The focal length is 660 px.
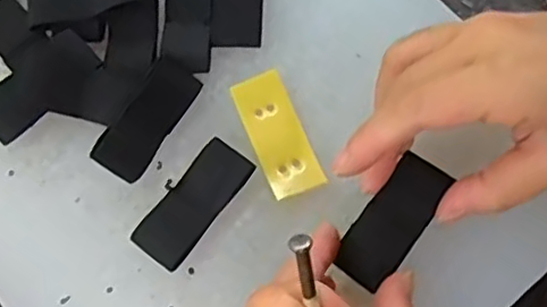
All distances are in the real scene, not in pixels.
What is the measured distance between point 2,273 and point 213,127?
118 mm

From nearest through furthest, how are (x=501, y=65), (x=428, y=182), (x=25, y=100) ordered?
(x=501, y=65) < (x=428, y=182) < (x=25, y=100)

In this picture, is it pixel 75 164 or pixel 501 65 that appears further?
pixel 75 164

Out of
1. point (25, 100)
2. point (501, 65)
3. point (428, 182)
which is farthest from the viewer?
point (25, 100)

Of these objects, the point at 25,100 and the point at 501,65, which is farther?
the point at 25,100

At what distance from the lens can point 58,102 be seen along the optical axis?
32.1 cm

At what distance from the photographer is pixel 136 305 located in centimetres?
29.6

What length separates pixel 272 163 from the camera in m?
0.31

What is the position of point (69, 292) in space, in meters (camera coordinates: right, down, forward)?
(-0.091, 0.063, 0.299)

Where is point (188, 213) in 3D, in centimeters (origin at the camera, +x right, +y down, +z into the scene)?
(-3.9, 2.8, 30.5)

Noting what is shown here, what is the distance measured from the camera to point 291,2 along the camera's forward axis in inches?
13.42

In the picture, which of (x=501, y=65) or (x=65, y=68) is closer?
(x=501, y=65)

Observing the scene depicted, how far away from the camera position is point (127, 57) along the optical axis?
32.5cm

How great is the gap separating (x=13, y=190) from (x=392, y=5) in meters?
0.21

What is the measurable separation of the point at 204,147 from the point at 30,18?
0.11m

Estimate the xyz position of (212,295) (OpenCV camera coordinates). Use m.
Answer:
(-0.027, 0.063, 0.298)

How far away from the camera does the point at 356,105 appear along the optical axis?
0.32m

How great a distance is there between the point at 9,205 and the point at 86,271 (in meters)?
0.05

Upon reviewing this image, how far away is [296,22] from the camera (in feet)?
1.11

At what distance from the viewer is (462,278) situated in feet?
1.04

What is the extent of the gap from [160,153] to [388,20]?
132 millimetres

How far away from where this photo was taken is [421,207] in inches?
11.29
